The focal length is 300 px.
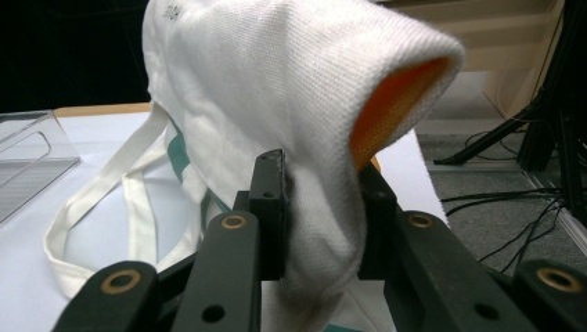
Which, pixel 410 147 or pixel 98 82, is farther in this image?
pixel 98 82

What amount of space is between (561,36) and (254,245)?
1.442 metres

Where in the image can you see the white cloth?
(277, 90)

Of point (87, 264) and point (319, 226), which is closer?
point (319, 226)

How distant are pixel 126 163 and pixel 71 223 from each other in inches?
3.43

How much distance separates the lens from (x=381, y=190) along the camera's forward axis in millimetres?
80

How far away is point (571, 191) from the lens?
1079 mm

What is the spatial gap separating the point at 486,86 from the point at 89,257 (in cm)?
232.5

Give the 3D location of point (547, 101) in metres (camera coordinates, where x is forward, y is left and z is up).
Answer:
(1.126, -0.961, 0.241)

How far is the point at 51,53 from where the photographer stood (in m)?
1.334

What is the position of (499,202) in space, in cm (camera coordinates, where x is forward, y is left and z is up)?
(117.9, -81.4, -14.6)

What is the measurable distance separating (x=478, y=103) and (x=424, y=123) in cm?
44.1

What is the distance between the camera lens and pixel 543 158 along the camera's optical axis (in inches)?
49.79

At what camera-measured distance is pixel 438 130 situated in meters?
1.696

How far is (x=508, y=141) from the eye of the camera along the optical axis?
4.800 feet

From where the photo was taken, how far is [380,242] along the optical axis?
0.260ft

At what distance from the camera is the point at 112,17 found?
51.38 inches

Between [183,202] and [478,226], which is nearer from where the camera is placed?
[183,202]
